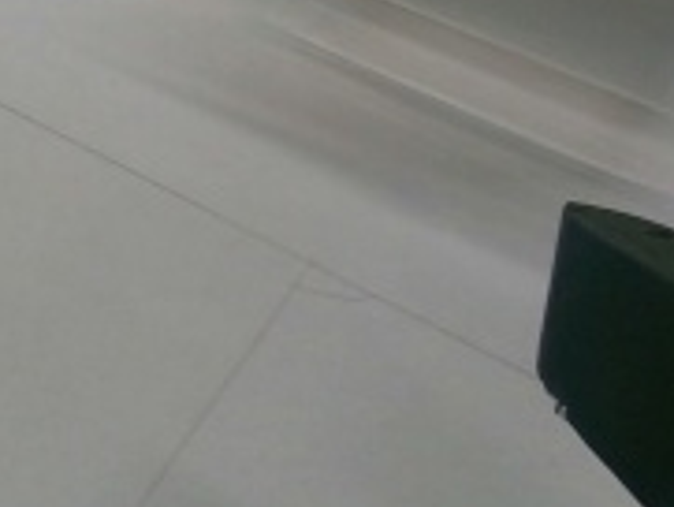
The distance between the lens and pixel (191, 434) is 0.180 m.
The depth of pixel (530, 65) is 0.248 m.
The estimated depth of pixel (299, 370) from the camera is 0.191 m.
